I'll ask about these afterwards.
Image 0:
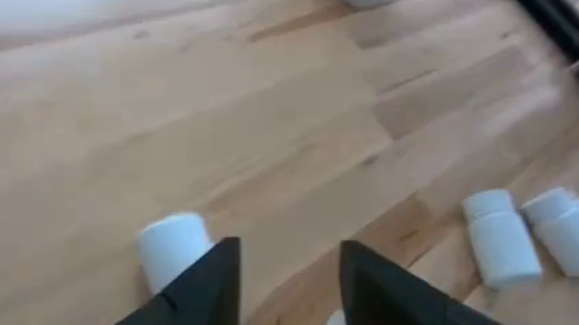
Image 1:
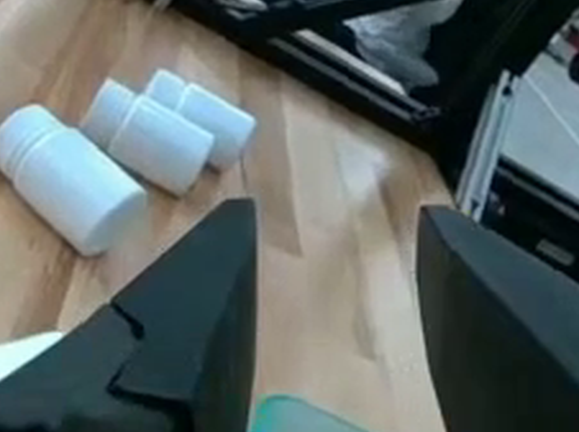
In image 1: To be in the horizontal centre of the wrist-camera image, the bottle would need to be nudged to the right.
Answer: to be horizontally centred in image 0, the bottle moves left.
